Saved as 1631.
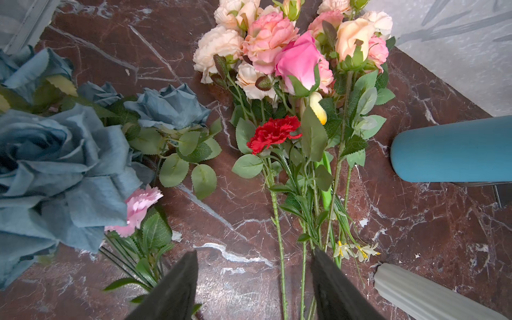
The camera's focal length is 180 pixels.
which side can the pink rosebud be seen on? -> Left
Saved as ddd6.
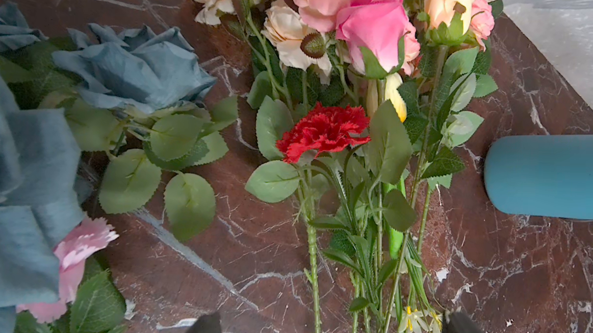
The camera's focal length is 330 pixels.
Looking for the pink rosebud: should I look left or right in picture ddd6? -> Right
